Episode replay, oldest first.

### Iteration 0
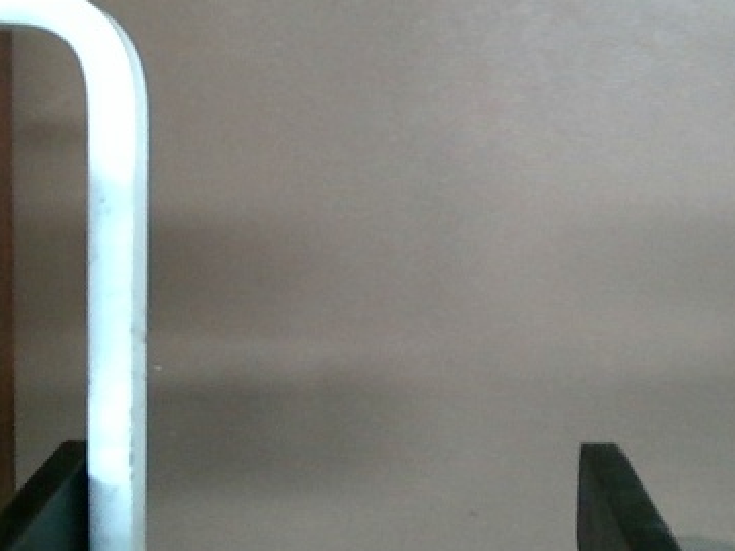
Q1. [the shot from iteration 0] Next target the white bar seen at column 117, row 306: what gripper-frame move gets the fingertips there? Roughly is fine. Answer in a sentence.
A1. The white bar seen at column 117, row 306 is 3 cm left, 5 cm up and 3 cm back.


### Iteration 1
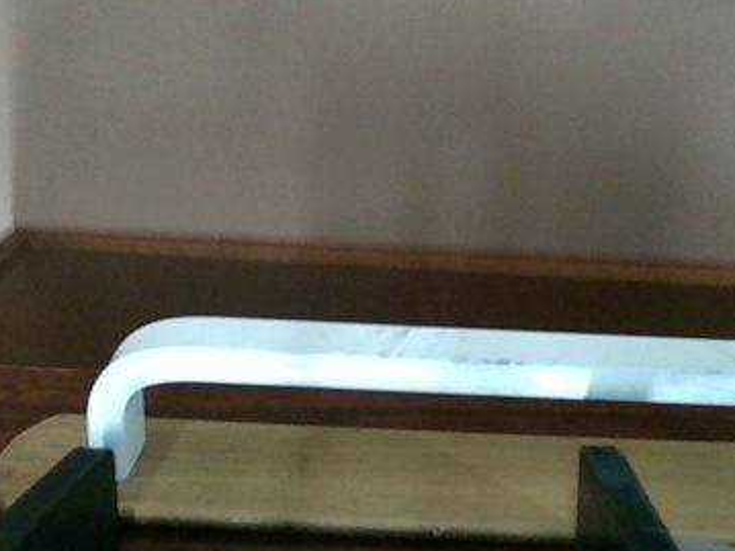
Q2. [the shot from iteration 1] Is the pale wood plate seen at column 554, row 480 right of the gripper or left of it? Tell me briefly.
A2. Pretty sure it's right.

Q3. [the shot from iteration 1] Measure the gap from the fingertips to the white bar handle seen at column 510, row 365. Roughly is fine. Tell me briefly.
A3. 5 cm, roughly.

